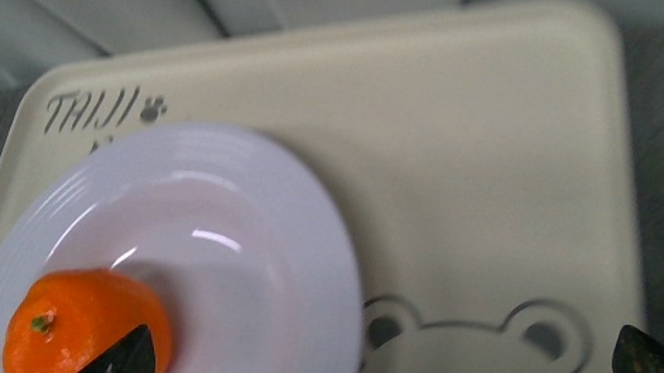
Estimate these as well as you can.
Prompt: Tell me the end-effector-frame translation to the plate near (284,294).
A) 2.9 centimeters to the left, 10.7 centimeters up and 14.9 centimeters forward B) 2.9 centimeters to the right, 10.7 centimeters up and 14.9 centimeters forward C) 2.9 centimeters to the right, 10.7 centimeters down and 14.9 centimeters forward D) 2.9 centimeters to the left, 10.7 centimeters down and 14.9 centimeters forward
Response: D)

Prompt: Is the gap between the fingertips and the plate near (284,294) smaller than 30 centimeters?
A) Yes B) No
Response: A)

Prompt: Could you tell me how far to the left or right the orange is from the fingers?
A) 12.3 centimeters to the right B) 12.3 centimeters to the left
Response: B)

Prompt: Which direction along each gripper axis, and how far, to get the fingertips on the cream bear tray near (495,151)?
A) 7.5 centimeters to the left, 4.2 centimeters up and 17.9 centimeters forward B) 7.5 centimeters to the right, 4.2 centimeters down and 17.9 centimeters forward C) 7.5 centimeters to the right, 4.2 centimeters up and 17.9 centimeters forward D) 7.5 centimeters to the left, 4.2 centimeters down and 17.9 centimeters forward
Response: B)

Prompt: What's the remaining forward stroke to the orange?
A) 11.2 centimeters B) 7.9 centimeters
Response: A)

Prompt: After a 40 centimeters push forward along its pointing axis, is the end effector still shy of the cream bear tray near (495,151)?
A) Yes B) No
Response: B)

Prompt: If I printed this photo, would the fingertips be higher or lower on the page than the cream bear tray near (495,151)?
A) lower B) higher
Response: A)

